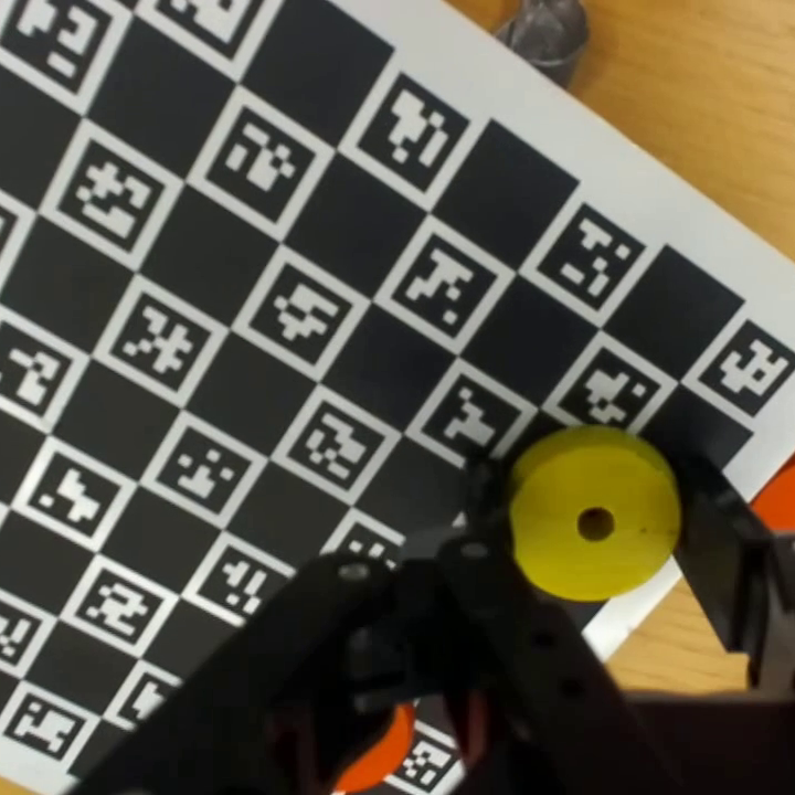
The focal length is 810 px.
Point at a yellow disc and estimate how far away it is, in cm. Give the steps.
Position in the image: (578, 496)
Endpoints: (573, 427), (613, 598)
Span in the image = √((613 - 573)² + (598 - 427)²) = 176 px
Actual span ≈ 3.7 cm
Depth = focal length × actual span / span in the image = 810 × 3.7 / 176 = 17.0 cm
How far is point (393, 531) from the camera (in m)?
0.17
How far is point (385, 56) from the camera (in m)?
0.14
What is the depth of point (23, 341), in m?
0.16
